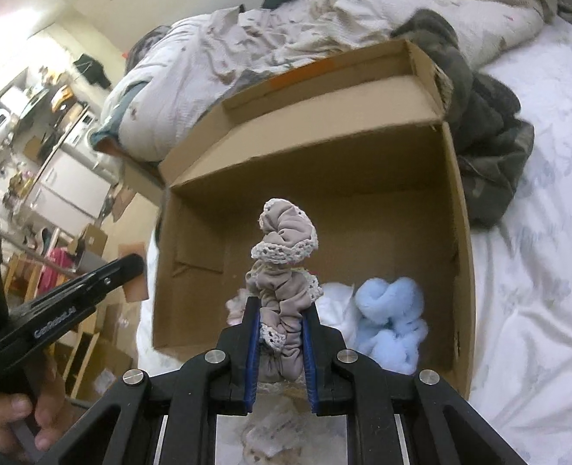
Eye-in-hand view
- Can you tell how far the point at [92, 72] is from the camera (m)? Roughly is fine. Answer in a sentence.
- The camera is 2.10 m from the point at [92, 72].
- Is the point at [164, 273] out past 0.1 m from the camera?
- yep
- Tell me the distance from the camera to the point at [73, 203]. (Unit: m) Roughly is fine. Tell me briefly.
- Estimated at 1.98 m.
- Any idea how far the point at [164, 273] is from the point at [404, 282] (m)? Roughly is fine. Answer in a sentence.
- It comes to 0.24 m.
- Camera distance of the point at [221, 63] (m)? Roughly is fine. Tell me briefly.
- About 0.58 m from the camera.
